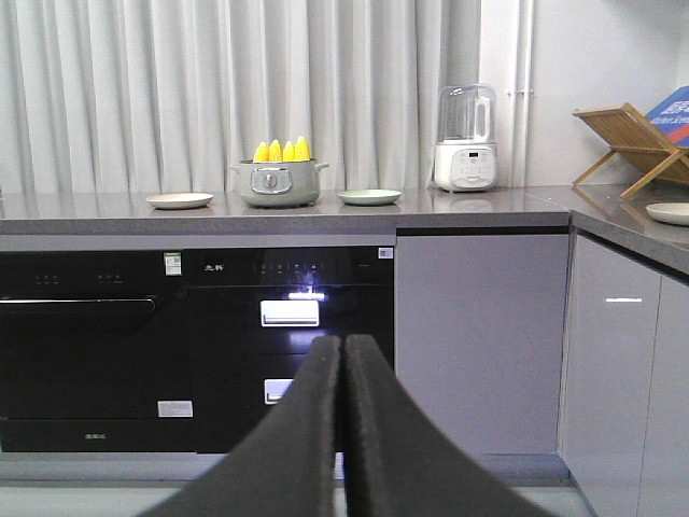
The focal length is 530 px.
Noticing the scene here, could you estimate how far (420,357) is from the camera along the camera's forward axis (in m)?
1.506

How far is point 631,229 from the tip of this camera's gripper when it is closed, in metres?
1.159

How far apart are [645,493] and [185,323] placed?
1.160 m

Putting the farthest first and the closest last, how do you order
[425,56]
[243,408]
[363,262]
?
[425,56], [243,408], [363,262]

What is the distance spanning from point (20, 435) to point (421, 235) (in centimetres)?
130.5

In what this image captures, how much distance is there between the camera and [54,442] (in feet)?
5.238

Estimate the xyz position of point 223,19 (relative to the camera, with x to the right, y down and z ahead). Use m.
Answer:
(-0.428, -0.784, 1.910)

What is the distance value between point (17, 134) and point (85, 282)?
958 millimetres

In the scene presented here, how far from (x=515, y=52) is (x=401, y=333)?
1.097m

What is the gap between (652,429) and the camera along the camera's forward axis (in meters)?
1.052

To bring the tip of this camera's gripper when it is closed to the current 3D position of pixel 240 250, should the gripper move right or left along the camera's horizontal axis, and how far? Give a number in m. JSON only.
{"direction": "left", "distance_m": 0.282}

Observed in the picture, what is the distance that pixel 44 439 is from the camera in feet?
5.232

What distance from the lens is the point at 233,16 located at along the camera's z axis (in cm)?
190.4

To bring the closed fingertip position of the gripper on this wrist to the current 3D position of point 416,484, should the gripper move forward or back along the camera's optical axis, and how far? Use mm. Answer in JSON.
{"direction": "back", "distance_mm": 55}

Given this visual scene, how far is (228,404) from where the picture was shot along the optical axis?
5.110 feet

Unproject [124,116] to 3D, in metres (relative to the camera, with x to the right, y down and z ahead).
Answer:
(-0.831, -0.472, 2.044)

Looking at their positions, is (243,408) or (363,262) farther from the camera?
(243,408)

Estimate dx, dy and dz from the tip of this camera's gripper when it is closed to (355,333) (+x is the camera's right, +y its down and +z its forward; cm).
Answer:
(3.1, 22.6, 137.8)

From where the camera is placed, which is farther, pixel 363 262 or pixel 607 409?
pixel 363 262

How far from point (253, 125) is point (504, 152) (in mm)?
931

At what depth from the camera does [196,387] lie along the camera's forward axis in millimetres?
1547

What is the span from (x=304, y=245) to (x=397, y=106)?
2.573 feet

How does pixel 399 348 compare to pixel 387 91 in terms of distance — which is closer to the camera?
pixel 399 348

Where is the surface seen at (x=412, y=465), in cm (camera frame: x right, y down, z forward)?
(0.9, 2.9, 7.0)

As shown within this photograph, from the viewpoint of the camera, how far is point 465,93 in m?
1.818

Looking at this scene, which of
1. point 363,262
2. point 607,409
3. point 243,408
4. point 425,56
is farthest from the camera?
point 425,56

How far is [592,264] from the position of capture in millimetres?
1300
